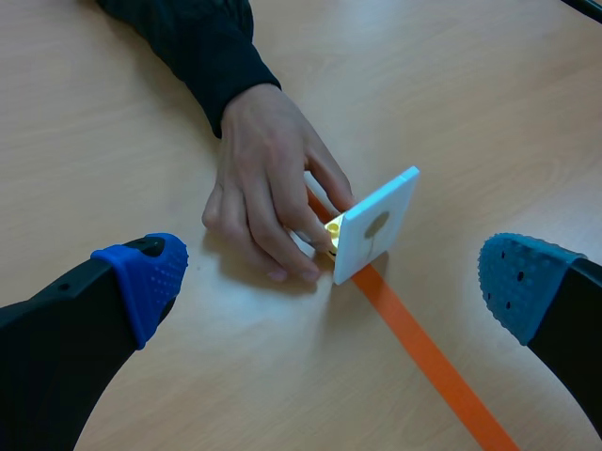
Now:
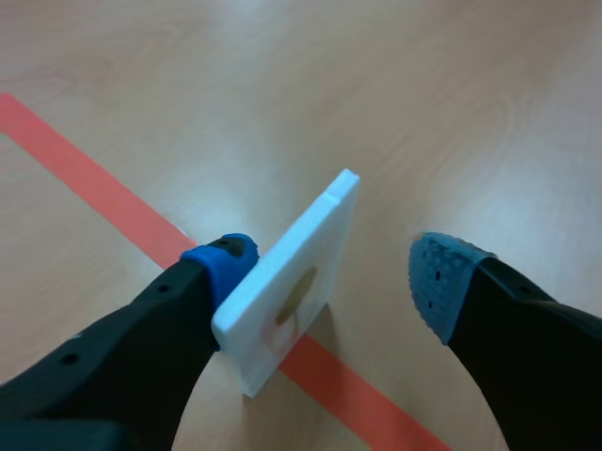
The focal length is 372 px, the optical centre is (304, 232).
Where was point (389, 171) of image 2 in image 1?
[449, 188]
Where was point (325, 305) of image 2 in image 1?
[385, 252]
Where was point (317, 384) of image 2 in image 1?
[371, 292]
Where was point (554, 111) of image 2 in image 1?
[588, 177]
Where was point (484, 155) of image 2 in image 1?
[520, 194]
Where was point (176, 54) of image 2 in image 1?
[326, 76]
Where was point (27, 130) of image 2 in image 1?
hidden
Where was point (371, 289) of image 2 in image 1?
[416, 253]
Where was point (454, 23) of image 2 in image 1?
[533, 93]
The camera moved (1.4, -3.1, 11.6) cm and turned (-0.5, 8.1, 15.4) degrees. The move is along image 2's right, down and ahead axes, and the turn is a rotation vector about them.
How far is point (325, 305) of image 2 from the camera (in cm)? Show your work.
In image 1: (385, 252)
Lens distortion: small
Corrected for the turn = (385, 252) rotated by (0.5, -8.1, -15.4) degrees = (334, 234)
Shift in y = 234 - 305 = -71 px
Pixels from centre = 234 - 232 = 2 px
Depth = (focal length * move down - pixels from centre * move ahead) / shift = (372 * (-3.1) - 2 * 11.6) / (-71) = (-1153.2 - 23.2) / (-71) = -1176.4 / (-71) = 16.6 cm
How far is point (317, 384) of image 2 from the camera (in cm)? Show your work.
In image 1: (371, 292)
Lens distortion: small
Corrected for the turn = (371, 292) rotated by (0.5, -8.1, -15.4) degrees = (331, 275)
Shift in y = 275 - 384 = -109 px
Pixels from centre = 275 - 232 = 43 px
Depth = (focal length * move down - pixels from centre * move ahead) / shift = (372 * (-3.1) - 43 * 11.6) / (-109) = (-1153.2 - 498.8) / (-109) = -1652 / (-109) = 15.2 cm
